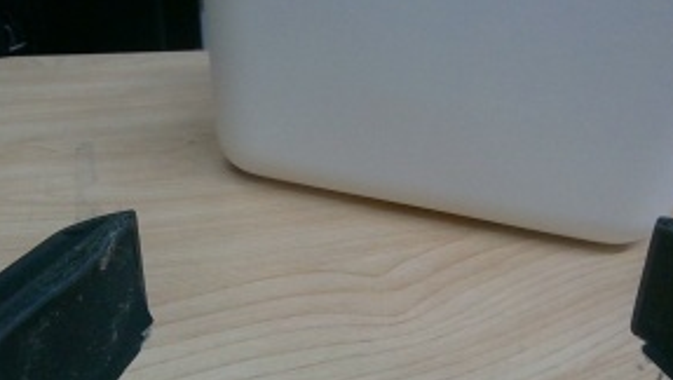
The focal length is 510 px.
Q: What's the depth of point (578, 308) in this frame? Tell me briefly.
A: About 0.218 metres from the camera.
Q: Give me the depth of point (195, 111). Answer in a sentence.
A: The camera is 0.379 metres from point (195, 111).
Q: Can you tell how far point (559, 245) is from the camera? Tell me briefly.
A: Close to 0.260 metres.
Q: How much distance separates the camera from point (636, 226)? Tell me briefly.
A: About 0.245 metres.
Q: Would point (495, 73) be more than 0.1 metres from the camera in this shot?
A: Yes
